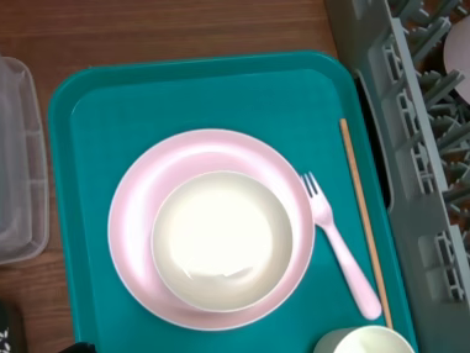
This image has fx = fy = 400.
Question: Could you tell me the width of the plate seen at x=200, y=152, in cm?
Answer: Around 18.6 centimeters

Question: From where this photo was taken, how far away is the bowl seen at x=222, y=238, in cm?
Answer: Around 38.4 centimeters

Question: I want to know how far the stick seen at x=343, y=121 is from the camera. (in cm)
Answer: Around 43.2 centimeters

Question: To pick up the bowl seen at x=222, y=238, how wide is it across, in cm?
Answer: Around 13.2 centimeters

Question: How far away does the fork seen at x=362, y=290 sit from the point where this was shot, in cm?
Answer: Around 39.8 centimeters

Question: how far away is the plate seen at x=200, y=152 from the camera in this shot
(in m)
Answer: Around 0.387 meters

